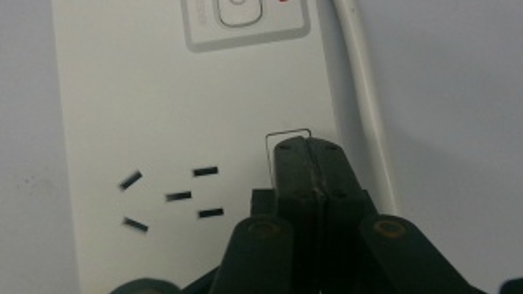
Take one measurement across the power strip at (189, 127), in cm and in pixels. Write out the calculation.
Real size ≈ 8.3 cm
Edges: (67, 146), (332, 106)
Size in the image = sqrt((332 - 67)^2 + (146 - 106)^2) = 268 px
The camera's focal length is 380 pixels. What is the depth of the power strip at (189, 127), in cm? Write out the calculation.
Distance = focal length * real size / size in the image = 380 * 8.3 / 268 = 11.8 cm
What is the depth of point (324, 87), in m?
0.11
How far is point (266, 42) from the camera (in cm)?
11.5
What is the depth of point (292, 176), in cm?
8.1
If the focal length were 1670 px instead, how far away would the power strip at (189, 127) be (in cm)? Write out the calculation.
Distance = focal length * real size / size in the image = 1670 * 8.3 / 268 = 51.7 cm
